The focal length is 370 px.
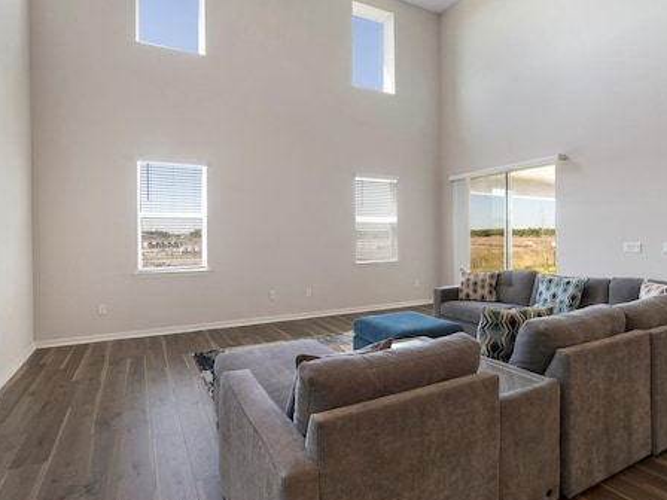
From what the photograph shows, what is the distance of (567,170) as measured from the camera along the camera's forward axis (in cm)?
507

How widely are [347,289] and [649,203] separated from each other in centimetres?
402

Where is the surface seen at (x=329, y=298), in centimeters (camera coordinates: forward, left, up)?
(597, 6, -77)

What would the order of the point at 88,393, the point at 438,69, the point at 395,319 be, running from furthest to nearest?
the point at 438,69 → the point at 395,319 → the point at 88,393

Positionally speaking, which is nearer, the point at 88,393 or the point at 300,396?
the point at 300,396

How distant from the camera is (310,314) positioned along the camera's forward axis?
579cm

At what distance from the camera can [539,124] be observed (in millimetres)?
5387

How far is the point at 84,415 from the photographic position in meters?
2.64

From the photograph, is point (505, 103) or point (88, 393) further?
point (505, 103)

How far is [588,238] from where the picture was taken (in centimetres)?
487

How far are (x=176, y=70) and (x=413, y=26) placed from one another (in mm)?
4392

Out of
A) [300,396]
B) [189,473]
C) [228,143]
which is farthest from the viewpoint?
[228,143]

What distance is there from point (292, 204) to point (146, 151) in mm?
2079

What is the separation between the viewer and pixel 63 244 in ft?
14.2

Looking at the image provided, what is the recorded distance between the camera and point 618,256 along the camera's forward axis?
15.0 ft

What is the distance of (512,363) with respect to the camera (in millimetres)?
1991

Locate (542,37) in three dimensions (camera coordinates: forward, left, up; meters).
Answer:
(5.35, -3.01, 3.06)

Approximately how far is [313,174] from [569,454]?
15.7 ft

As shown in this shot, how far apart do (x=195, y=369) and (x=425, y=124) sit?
574 cm

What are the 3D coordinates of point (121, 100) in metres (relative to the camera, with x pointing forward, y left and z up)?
(4.56, 2.64, 1.87)

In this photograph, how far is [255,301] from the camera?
17.7 ft

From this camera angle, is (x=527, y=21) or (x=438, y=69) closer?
(x=527, y=21)

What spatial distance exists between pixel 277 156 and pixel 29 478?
4.47 meters
